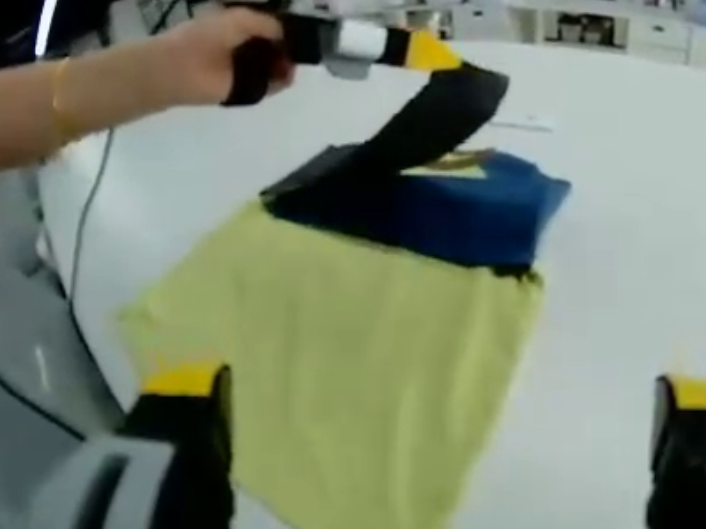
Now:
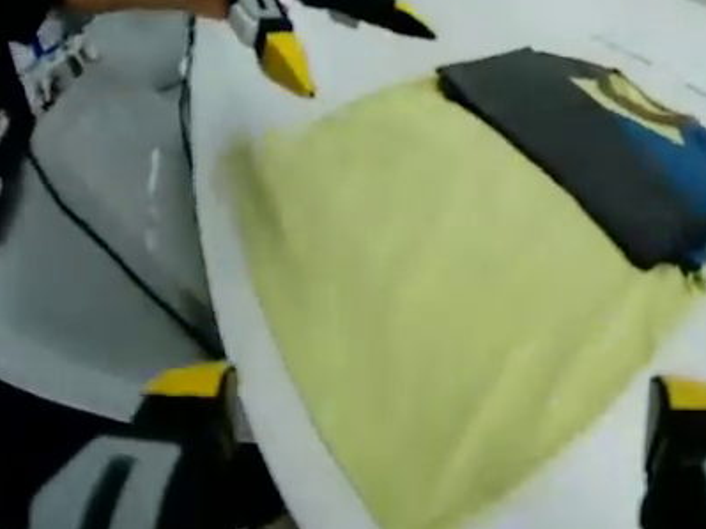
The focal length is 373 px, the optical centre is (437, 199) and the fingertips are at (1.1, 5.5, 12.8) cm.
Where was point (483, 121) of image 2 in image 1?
[311, 224]
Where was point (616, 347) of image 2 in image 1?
[481, 359]
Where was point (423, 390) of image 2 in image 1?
[345, 450]
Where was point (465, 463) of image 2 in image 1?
[407, 489]
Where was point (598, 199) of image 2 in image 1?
[429, 246]
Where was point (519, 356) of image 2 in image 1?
[408, 393]
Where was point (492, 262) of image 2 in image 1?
[358, 331]
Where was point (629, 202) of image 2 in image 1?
[454, 239]
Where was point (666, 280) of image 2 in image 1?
[503, 290]
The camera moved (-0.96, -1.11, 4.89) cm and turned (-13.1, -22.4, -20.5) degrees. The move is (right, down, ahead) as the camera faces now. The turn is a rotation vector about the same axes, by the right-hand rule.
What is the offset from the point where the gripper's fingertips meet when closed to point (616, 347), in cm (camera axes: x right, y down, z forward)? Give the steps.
Match in image 1: (481, 359)
Lens distortion: too large to triangulate
Depth ≈ 18.1 cm
Right of the camera ≈ 10.1 cm
Down from the camera ≈ 8.4 cm
Offset = (right, down, depth) − fingertips = (10.1, 8.4, 18.1) − (1.1, 5.5, 12.8) = (9.0, 2.9, 5.3) cm
Is that point where the fingertips would close? no
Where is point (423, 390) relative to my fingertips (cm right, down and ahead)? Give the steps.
Match in image 1: (345, 450)
Lens distortion: too large to triangulate
Depth ≈ 18.2 cm
Right of the camera ≈ -0.7 cm
Down from the camera ≈ 10.3 cm
Offset = (right, down, depth) − fingertips = (-0.7, 10.3, 18.2) − (1.1, 5.5, 12.8) = (-1.8, 4.8, 5.4) cm
Is that point where the fingertips would close? no
